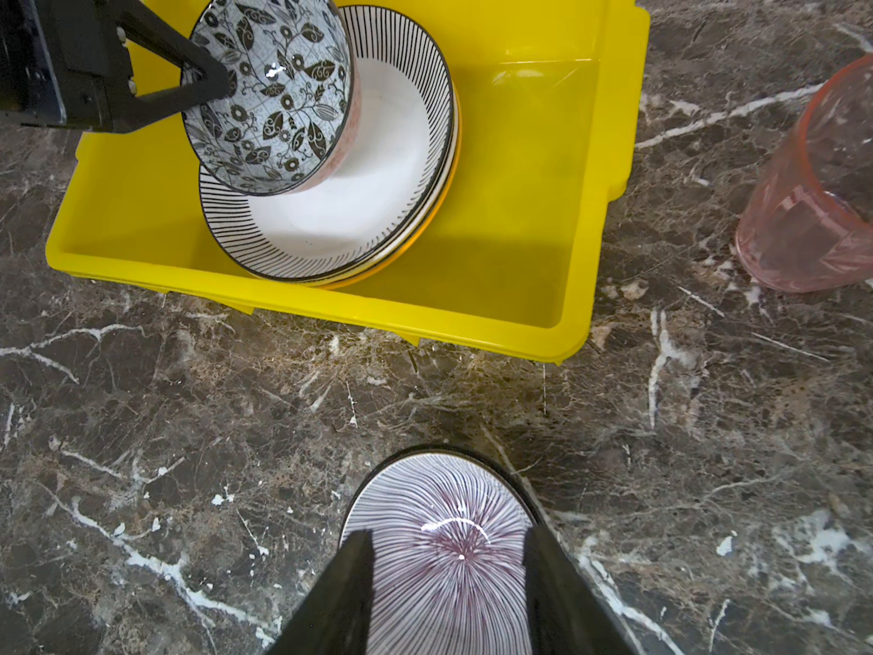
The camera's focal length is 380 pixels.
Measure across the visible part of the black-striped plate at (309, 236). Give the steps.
Physical size ≈ 19.1 cm
Opposite edges: (246, 269), (439, 50)
Apparent size = √((439 − 246)² + (269 − 50)²) = 292 px
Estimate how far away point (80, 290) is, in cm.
39.2
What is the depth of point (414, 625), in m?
0.200
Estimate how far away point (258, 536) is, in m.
0.285
